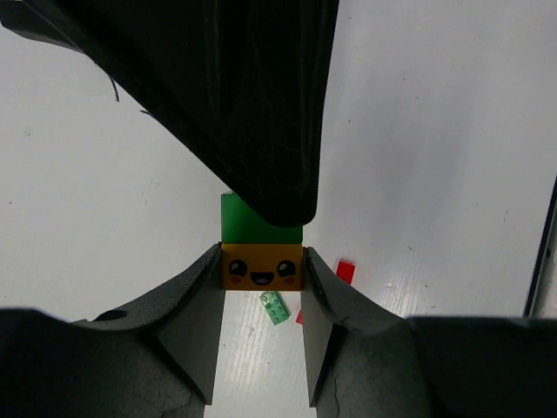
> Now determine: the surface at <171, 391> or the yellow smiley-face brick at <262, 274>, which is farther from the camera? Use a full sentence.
Of the surface at <171, 391> and the yellow smiley-face brick at <262, 274>, the one farther from the camera is the yellow smiley-face brick at <262, 274>.
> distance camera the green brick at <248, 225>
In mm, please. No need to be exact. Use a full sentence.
The camera is separated from the green brick at <248, 225> by 129 millimeters.
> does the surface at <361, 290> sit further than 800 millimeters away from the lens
No
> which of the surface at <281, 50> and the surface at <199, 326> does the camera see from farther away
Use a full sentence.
Out of the surface at <281, 50> and the surface at <199, 326>, the one further from the camera is the surface at <199, 326>.
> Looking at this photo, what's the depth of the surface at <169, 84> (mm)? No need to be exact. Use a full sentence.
The surface at <169, 84> is at a depth of 72 millimeters.
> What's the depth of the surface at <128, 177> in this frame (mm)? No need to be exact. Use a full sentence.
The surface at <128, 177> lies at roughly 369 millimeters from the camera.
